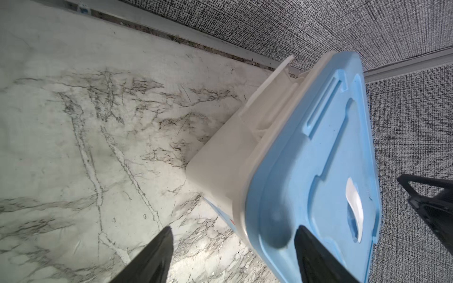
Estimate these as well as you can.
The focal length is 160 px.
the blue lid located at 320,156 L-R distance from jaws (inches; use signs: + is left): -2.9
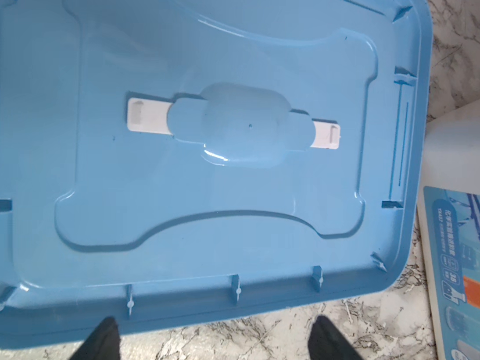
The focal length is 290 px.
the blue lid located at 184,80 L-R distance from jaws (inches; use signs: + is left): 0.6
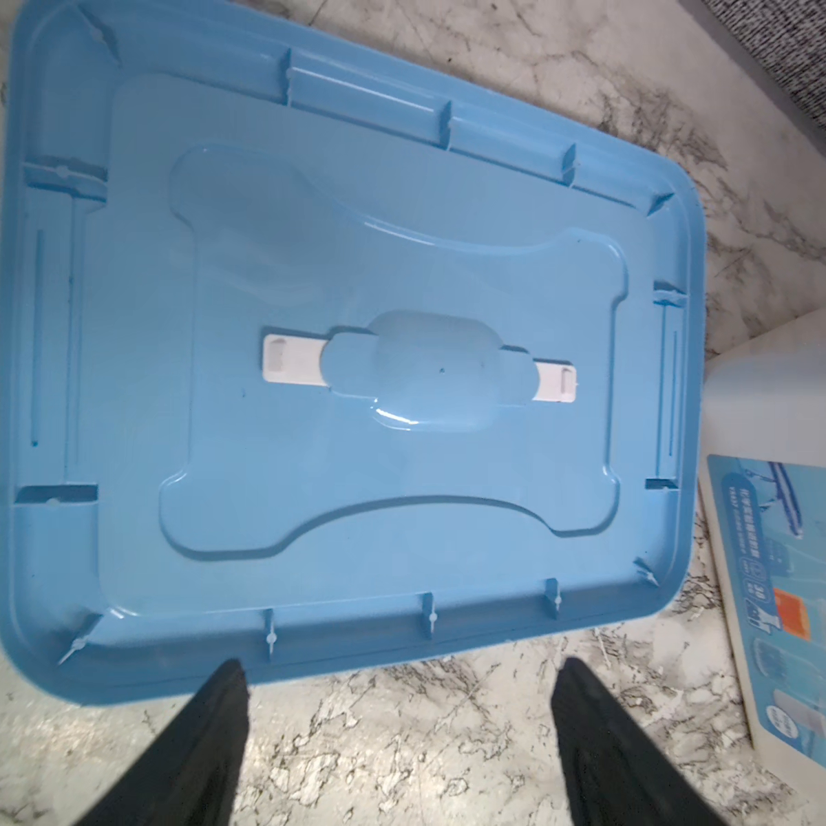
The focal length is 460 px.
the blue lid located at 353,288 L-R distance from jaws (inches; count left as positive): 0.7
